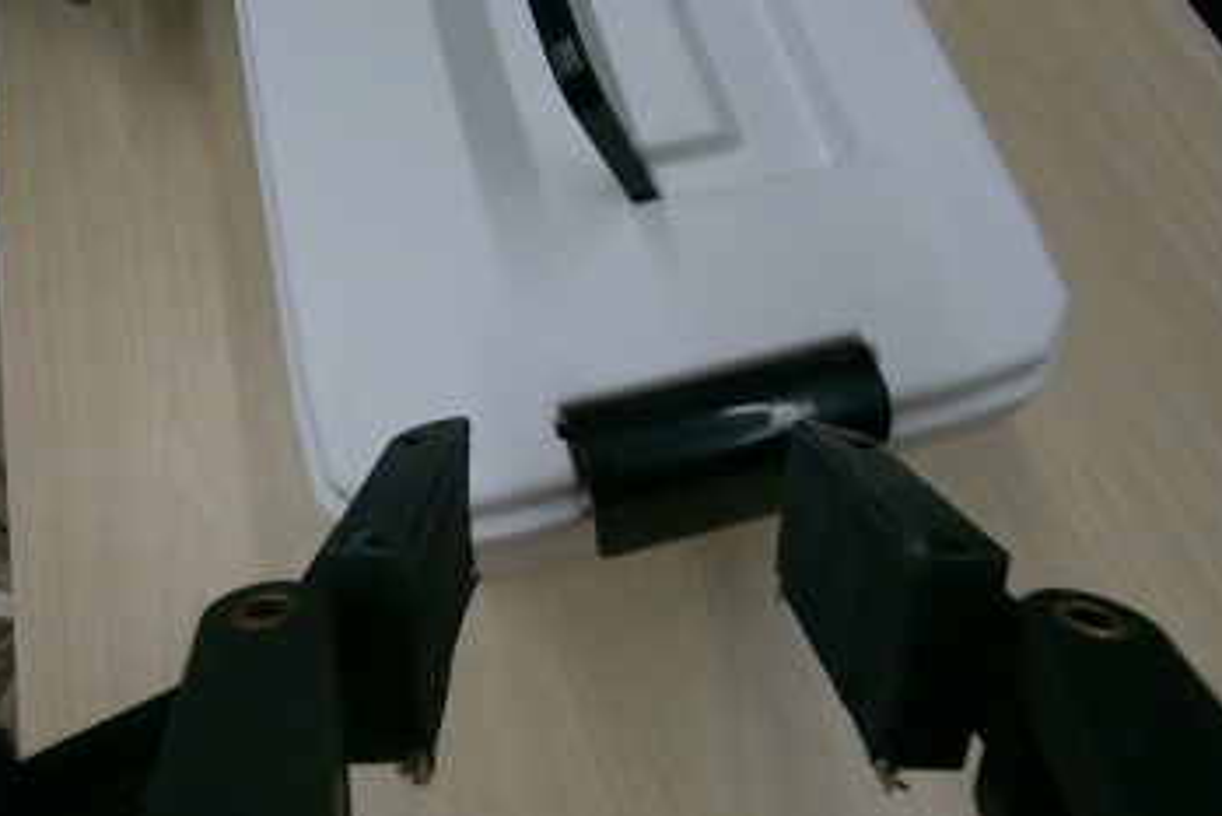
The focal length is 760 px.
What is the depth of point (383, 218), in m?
0.179
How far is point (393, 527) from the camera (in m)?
0.076
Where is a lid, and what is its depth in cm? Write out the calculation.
Location: (547, 225)
Edge pixels: (277, 298), (1018, 189)
Apparent size = √((1018 - 277)² + (298 - 189)²) = 749 px
Real size ≈ 17.8 cm
Distance from the camera = focal length · real size / apparent size = 760 · 17.8 / 749 = 18.1 cm
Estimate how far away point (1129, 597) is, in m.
0.291
